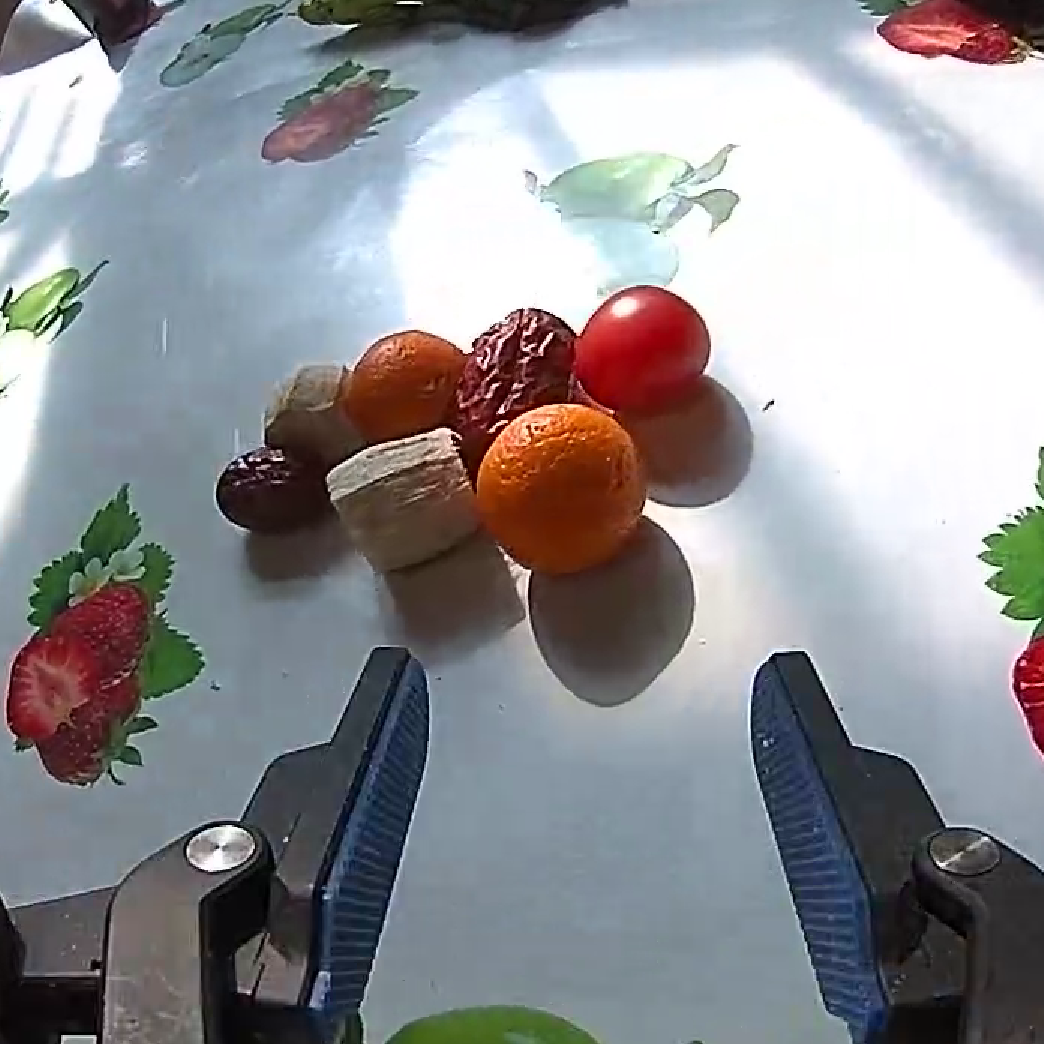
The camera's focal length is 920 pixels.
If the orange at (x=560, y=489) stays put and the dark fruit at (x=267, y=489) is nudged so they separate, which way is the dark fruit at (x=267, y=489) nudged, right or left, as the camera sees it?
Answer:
left
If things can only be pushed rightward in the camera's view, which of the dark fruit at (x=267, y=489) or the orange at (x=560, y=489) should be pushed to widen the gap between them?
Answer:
the orange
